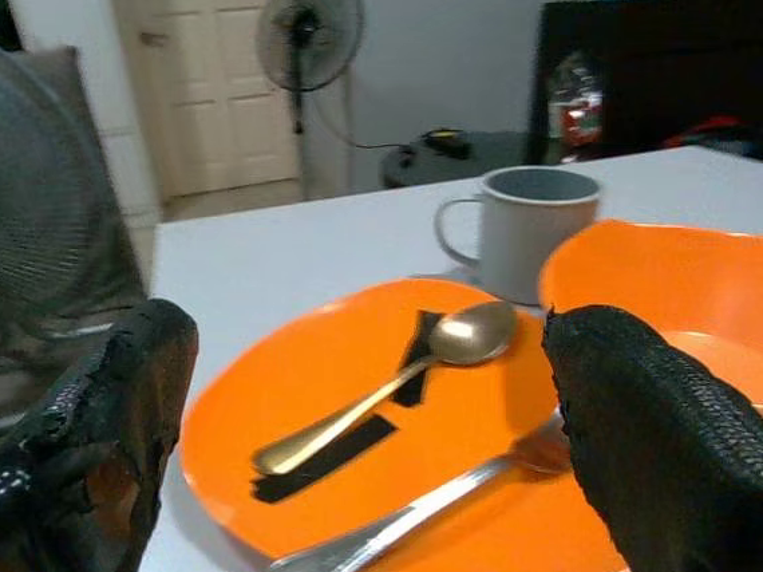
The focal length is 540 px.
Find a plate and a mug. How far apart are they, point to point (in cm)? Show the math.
Plate: at (512, 563), depth ≈ 20.5 cm
Mug: at (536, 205), depth ≈ 35.1 cm
Offset in the image plane ≈ 17.0 cm
Depth offset = 35.1 - 20.5 = 14.6 cm
Distance = √(offset in the image plane² + depth offset²) = √(17.0² + 14.6²) = 22.4 cm
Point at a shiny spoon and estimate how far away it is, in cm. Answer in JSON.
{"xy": [473, 335], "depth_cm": 32.3}
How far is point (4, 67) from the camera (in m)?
0.645
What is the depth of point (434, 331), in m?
0.332
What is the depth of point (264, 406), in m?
0.302
